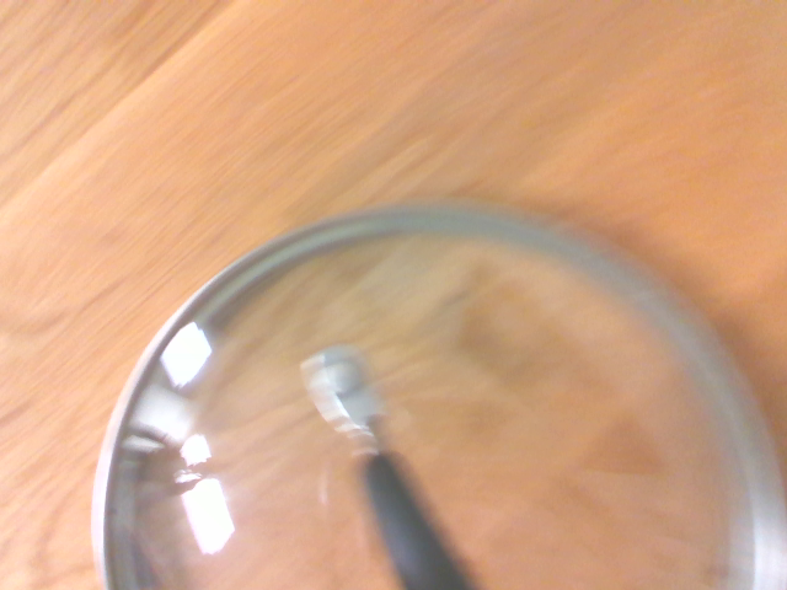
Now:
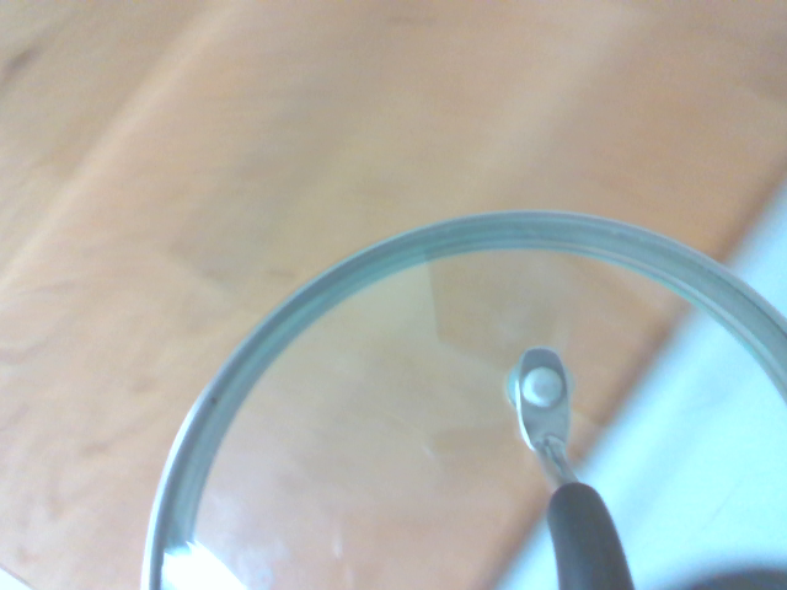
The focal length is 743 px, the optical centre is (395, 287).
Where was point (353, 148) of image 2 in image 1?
[603, 135]
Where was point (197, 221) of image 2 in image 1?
[322, 196]
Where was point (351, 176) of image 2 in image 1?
[587, 180]
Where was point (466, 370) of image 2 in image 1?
[694, 528]
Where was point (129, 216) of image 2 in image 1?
[215, 162]
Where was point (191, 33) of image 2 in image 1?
out of view
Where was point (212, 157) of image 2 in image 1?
[369, 97]
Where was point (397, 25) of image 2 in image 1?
out of view
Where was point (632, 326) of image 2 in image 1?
out of view
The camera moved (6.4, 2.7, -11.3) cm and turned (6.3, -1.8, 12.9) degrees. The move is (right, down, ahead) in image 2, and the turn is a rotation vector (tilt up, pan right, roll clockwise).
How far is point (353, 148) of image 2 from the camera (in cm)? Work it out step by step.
Same point in image 1: (603, 135)
Lens distortion: small
Without the rotation = (603, 135) rotated by (-6.3, 1.8, -12.9) degrees = (594, 173)
Parallax in x = 594 − 353 = 241 px
Pixels from centre = 594 − 395 = 199 px
Depth = (focal length × move right − pixels from centre × move ahead) / parallax = (743 × 6.4 − 199 × (-11.3)) / 241 = (4755.2 − (-2248.7)) / 241 = 7003.9 / 241 = 29.1 cm
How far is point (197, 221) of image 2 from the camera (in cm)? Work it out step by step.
Same point in image 1: (322, 196)
Lens distortion: small
Without the rotation = (322, 196) rotated by (-6.3, 1.8, -12.9) degrees = (337, 293)
Parallax in x = 337 − 197 = 140 px
Pixels from centre = 337 − 395 = -58 px
Depth = (focal length × move right − pixels from centre × move ahead) / parallax = (743 × 6.4 − (-58) × (-11.3)) / 140 = (4755.2 − 655.4) / 140 = 4099.8 / 140 = 29.3 cm
